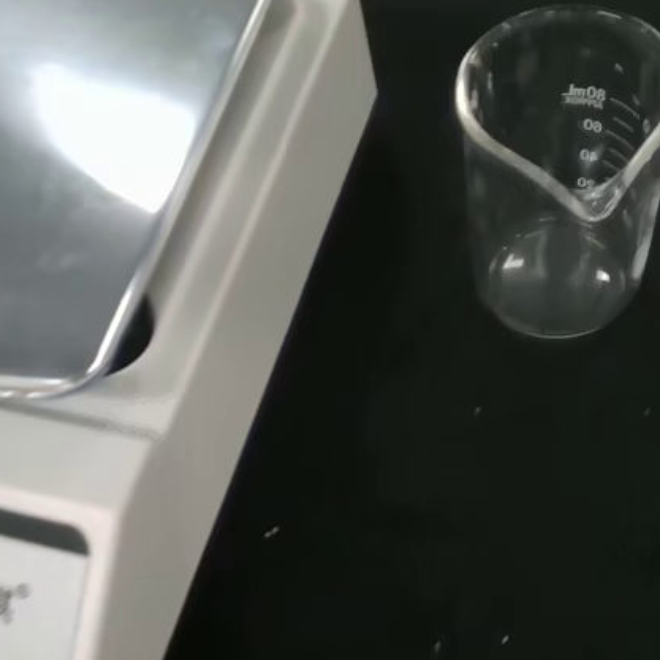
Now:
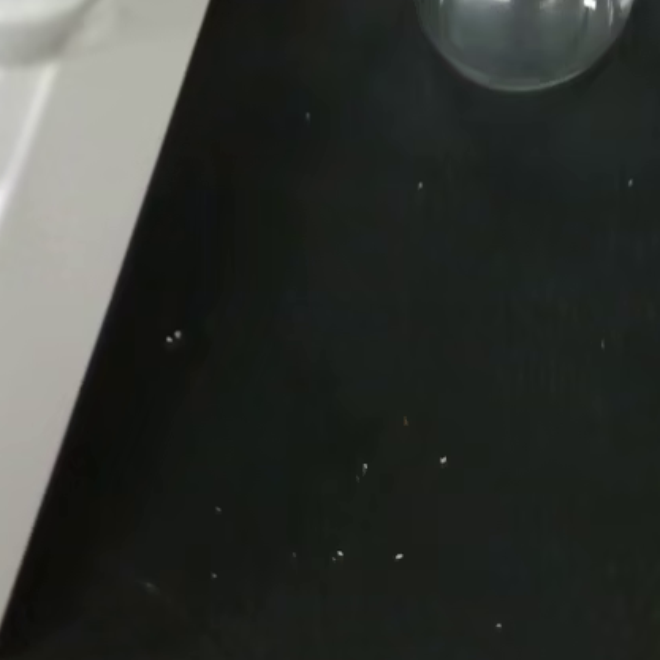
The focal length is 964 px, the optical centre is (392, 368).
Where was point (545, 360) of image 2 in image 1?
[588, 550]
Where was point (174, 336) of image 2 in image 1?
[272, 531]
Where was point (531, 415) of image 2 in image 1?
[579, 597]
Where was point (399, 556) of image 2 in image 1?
out of view
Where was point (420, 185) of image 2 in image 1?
[476, 411]
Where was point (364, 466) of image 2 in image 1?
[438, 641]
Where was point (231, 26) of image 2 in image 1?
[323, 290]
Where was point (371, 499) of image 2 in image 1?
out of view
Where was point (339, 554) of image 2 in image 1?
out of view
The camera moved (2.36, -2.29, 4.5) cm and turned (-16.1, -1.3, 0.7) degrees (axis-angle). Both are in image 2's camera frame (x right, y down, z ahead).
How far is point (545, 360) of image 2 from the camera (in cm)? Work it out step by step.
Match in image 1: (588, 550)
Lens distortion: small
Without the rotation = (588, 550) rotated by (16.1, 1.3, -0.7) degrees = (609, 274)
Parallax in y = 274 - 360 = -86 px
Pixels from centre = 274 - 368 = -94 px
Depth = (focal length * move down - pixels from centre * move ahead) / parallax = (964 * (-2.29) - (-94) * 4.5) / (-86) = (-2207.56 - (-423)) / (-86) = -1784.56 / (-86) = 20.8 cm
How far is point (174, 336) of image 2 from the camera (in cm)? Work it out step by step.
Match in image 1: (272, 531)
Lens distortion: small
Without the rotation = (272, 531) rotated by (16.1, 1.3, -0.7) degrees = (295, 259)
Parallax in x = 295 - 174 = 121 px
Pixels from centre = 295 - 392 = -97 px
Depth = (focal length * move right - pixels from centre * move ahead) / parallax = (964 * 2.36 - (-97) * 4.5) / 121 = (2275.04 - (-436.5)) / 121 = 2711.54 / 121 = 22.4 cm
